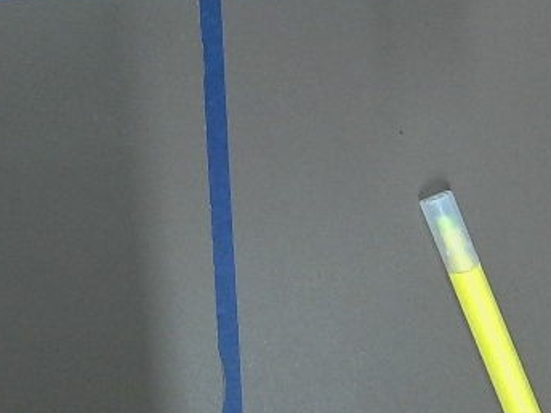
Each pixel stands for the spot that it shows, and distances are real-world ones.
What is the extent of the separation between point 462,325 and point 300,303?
78 millimetres

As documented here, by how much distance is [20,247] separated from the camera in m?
0.353

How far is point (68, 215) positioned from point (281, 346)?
121 millimetres

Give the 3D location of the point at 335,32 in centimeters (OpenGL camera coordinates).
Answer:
(2.8, 8.2, -34.4)

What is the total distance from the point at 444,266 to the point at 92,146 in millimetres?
178

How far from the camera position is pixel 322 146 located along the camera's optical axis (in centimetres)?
35.1

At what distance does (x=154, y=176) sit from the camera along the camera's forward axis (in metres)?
0.351

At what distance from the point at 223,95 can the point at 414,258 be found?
0.120m

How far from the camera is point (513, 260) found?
1.180ft

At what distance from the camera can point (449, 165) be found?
35.3 cm

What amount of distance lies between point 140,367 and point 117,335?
19 mm

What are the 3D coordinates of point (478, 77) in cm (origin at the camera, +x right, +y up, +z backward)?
(9.5, 6.1, -34.8)

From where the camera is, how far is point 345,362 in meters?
0.364

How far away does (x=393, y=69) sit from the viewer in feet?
1.138

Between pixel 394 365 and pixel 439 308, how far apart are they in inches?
1.39

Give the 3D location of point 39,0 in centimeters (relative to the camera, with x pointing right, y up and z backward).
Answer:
(-11.2, 9.7, -33.9)

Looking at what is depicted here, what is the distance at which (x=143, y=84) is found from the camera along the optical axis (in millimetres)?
345

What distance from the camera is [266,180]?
352mm
